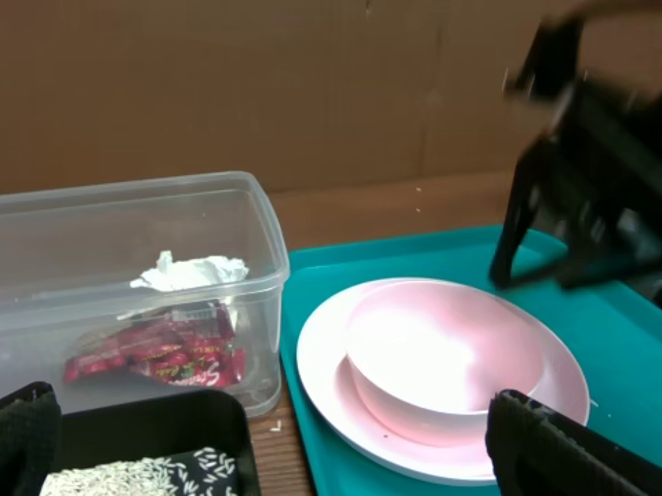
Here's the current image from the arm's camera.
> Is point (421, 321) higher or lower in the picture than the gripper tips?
higher
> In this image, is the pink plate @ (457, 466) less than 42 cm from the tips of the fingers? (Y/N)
Y
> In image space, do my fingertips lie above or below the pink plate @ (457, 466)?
above
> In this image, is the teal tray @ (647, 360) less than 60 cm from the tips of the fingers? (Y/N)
Y
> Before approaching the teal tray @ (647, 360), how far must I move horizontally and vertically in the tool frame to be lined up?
27.3 cm to the right / 14.5 cm down
